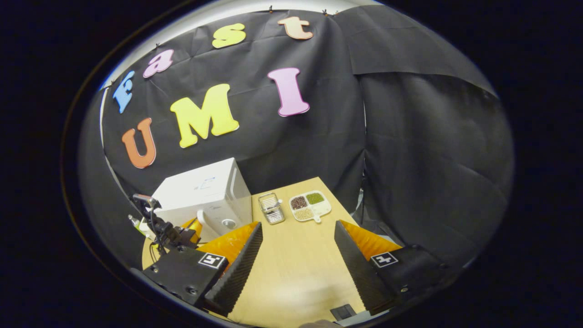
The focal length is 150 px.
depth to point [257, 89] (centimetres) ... 61.1
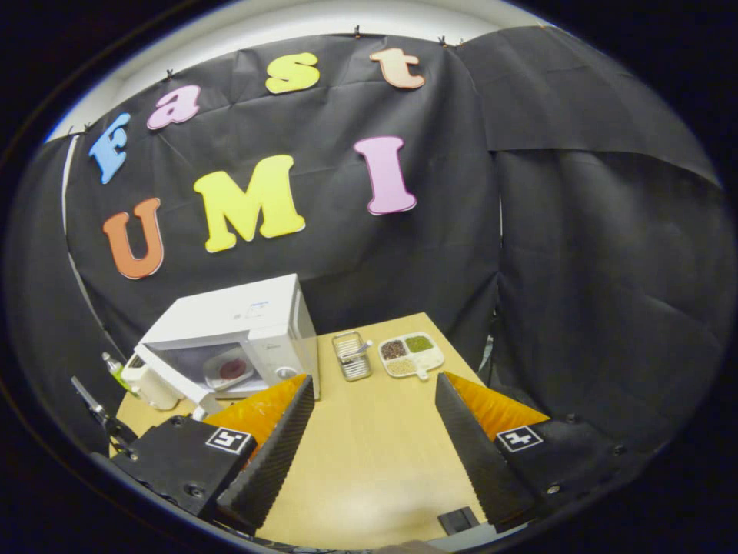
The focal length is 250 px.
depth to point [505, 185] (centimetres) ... 73.1
